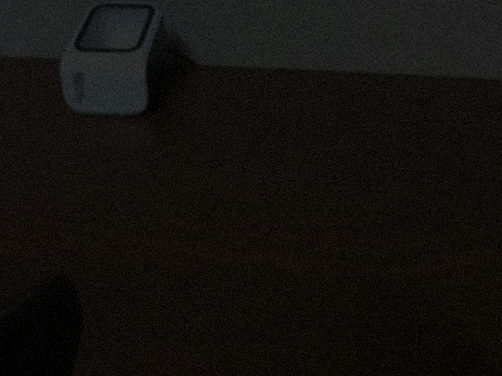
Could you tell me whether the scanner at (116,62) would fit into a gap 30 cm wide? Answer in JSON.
{"value": true}
